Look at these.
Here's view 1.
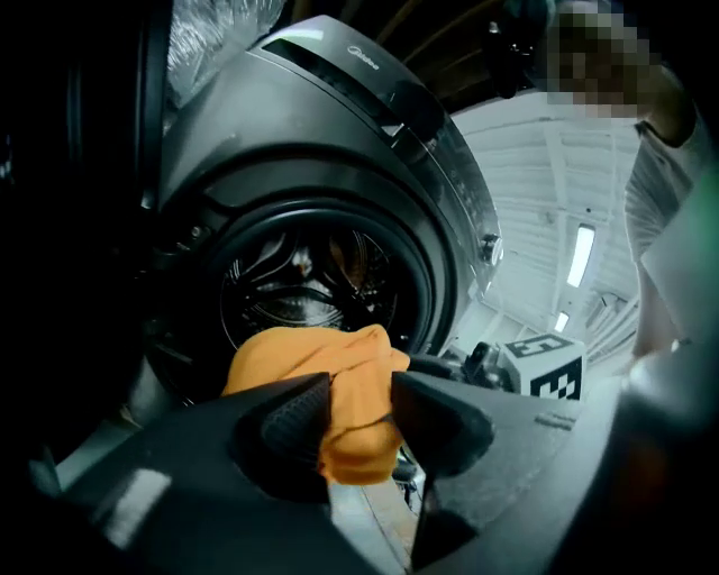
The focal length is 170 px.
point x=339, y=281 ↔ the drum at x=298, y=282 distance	0.167 m
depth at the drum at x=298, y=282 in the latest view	0.633 m
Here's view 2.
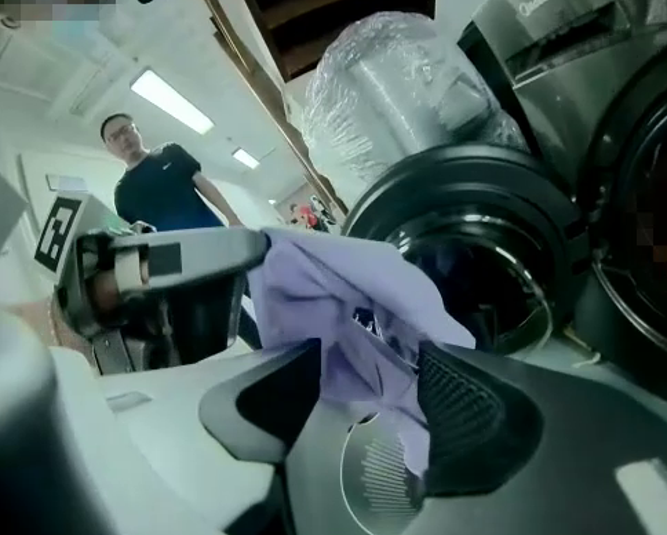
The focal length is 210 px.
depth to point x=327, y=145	0.615 m
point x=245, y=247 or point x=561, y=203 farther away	Point x=561, y=203
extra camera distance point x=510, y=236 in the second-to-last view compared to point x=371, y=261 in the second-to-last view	1.474 m
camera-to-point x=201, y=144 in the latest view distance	2.535 m
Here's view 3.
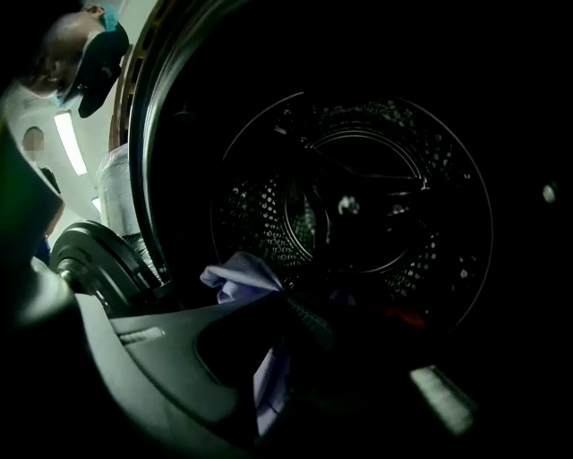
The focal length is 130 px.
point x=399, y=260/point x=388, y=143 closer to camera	Point x=388, y=143
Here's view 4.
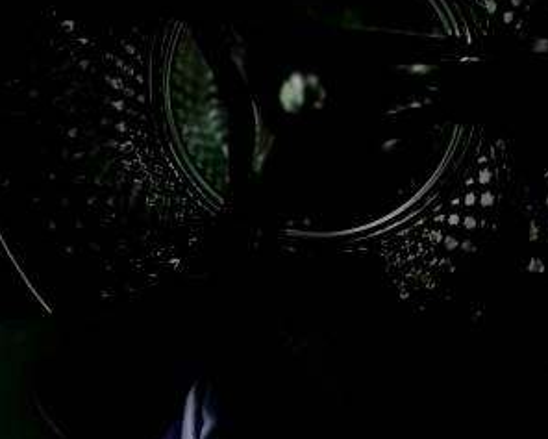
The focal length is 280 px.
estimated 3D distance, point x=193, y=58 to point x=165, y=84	0.067 m
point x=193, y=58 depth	0.394 m
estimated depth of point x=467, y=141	0.363 m
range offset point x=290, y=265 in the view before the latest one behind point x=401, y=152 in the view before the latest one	0.231 m
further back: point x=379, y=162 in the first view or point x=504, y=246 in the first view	Point x=504, y=246 in the first view
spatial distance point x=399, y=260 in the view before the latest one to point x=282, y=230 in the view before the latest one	0.438 m
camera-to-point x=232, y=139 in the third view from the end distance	2.952 m
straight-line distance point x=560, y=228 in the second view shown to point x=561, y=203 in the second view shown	0.038 m
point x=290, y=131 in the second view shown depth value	1.183 m
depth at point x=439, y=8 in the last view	0.284 m
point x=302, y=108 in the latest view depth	0.432 m
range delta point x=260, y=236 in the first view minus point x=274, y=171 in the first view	0.024 m
